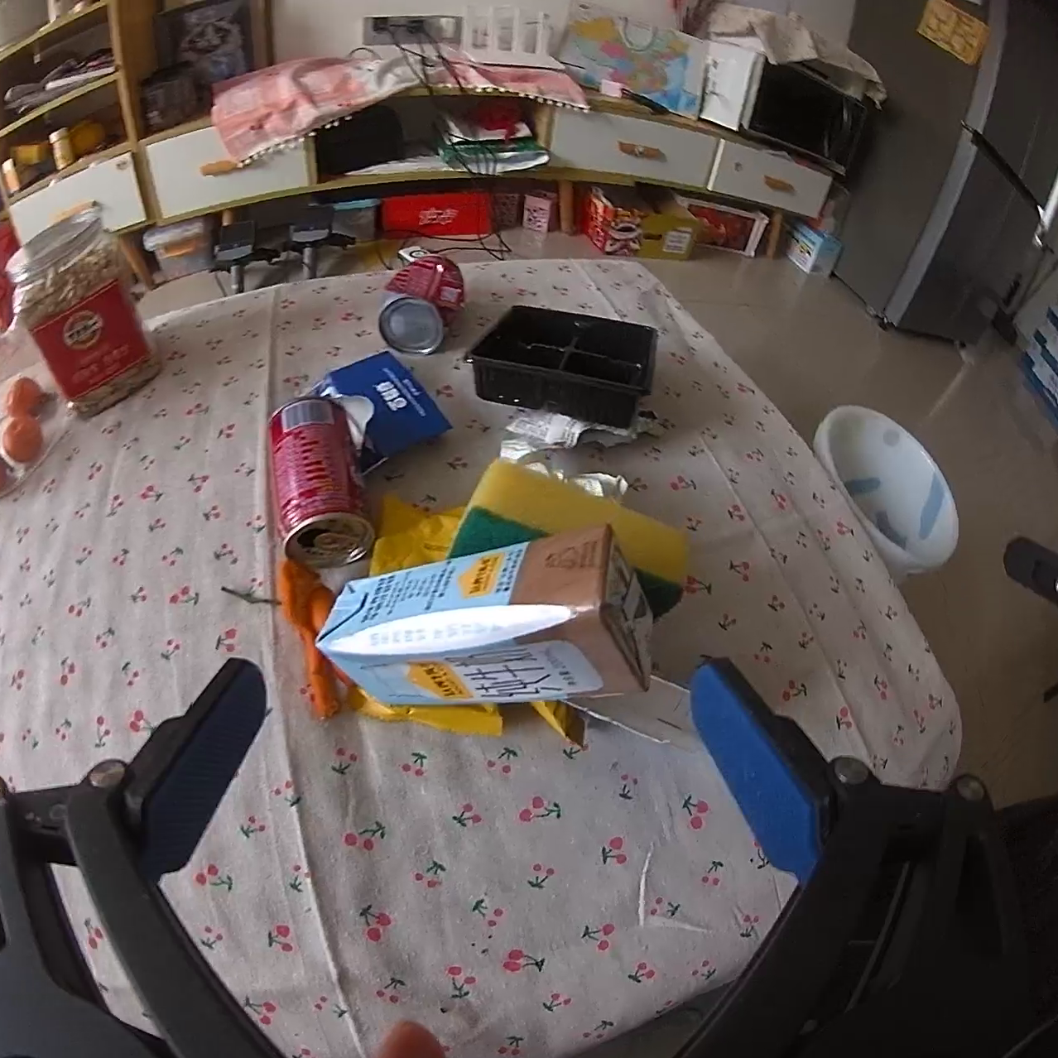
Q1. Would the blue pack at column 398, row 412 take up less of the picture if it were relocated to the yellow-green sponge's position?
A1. no

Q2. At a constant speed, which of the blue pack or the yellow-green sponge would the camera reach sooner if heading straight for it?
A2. the yellow-green sponge

